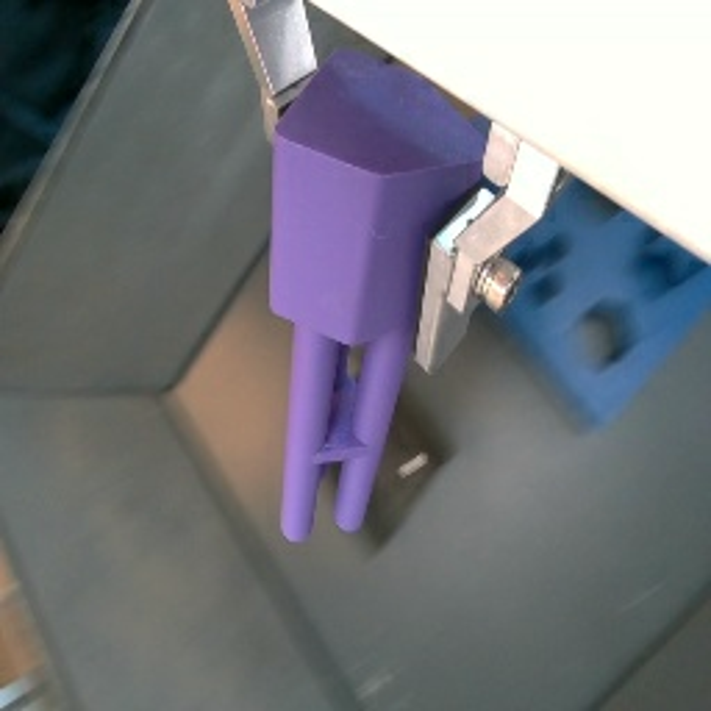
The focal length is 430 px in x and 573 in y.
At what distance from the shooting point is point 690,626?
0.366 meters

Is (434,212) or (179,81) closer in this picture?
(434,212)

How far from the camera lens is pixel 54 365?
521mm

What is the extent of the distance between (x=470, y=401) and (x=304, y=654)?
0.898 ft

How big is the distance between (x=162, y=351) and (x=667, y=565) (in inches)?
22.11

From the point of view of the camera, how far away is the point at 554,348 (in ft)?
1.237

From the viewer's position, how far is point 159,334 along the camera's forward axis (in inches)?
21.10

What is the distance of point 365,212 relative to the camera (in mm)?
103

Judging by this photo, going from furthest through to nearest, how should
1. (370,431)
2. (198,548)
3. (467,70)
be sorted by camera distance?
(198,548) → (370,431) → (467,70)

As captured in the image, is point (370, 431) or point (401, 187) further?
point (370, 431)

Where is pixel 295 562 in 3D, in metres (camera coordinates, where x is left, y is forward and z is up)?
(0.060, 0.499, -0.179)

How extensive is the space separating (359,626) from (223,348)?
294 millimetres

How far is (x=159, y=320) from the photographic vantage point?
0.530 metres

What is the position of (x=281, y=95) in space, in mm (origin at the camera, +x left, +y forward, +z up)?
(20, 130, 59)

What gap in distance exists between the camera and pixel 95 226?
1.578ft

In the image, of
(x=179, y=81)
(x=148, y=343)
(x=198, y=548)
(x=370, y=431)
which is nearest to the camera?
(x=370, y=431)

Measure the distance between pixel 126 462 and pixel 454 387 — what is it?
0.389 meters

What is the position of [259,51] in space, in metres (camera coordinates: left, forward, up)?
(0.025, 0.121, 0.064)

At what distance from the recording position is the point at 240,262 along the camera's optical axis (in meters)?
0.528

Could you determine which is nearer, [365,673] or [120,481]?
[365,673]

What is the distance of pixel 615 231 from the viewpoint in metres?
0.366

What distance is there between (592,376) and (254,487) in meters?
0.373

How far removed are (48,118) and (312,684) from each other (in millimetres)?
681
